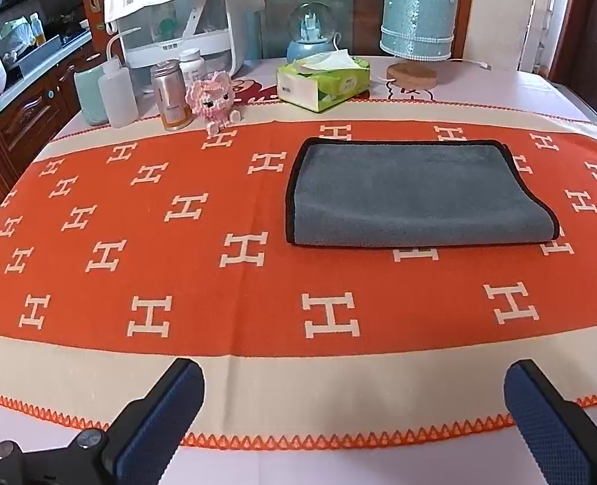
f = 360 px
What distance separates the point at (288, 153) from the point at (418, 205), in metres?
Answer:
0.194 m
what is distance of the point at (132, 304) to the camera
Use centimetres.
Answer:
33.6 cm
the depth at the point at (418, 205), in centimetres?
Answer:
38.0 cm
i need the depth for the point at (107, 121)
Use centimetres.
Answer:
62.2 cm
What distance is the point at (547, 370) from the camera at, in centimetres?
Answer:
24.5 cm
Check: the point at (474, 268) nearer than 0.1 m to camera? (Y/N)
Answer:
N
